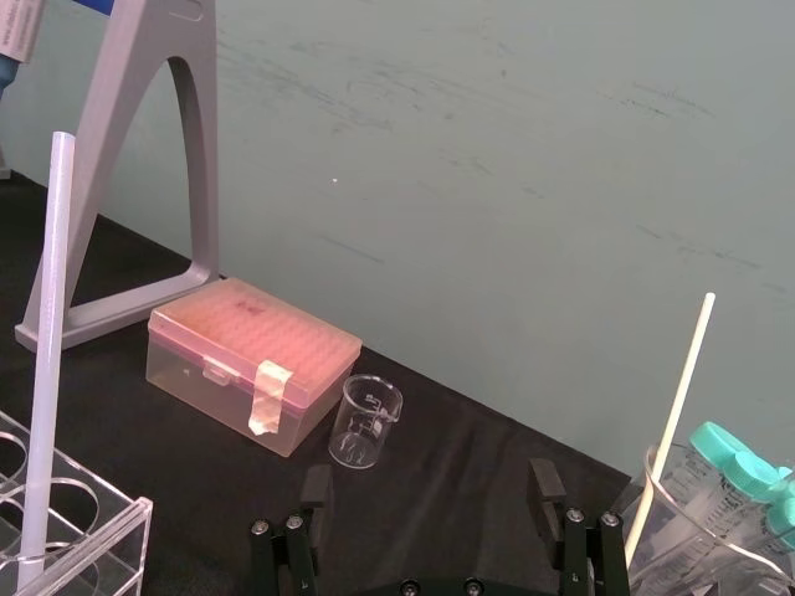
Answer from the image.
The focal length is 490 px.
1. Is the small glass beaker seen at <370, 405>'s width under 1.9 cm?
no
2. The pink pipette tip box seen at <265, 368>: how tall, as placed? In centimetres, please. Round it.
5 cm
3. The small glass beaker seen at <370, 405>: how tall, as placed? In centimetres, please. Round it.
5 cm
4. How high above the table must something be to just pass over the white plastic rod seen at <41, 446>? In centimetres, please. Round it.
17 cm
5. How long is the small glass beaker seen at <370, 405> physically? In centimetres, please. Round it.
6 cm
